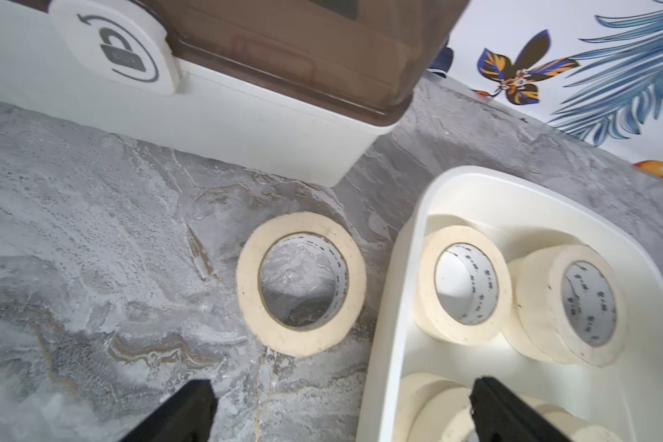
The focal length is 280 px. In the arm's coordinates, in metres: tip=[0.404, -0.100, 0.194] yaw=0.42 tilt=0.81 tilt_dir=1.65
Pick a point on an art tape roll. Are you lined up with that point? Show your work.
Art tape roll: pixel (473, 324)
Spot straight below the gripper: (284, 355)
Offset right in the picture ≈ 0.190 m
Offset up in the picture ≈ 0.021 m
Picture right, in the arm's axes = (cos(yaw), sin(yaw)) = (cos(0.42), sin(0.42)) = (0.913, 0.408)
Picture up, in the arm's axes = (-sin(yaw), cos(yaw)) = (-0.408, 0.913)
Move = offset right × picture right + offset up × picture up = 0.190 × (0.913, 0.408) + 0.021 × (-0.408, 0.913) = (0.165, 0.097) m
Target = tip + move = (0.404, -0.100) + (0.165, 0.097) = (0.569, -0.003) m
Distance to move = √(0.165² + 0.097²) = 0.191 m
Lined up (within 0.02 m)? 0.191 ≥ 0.02, so no
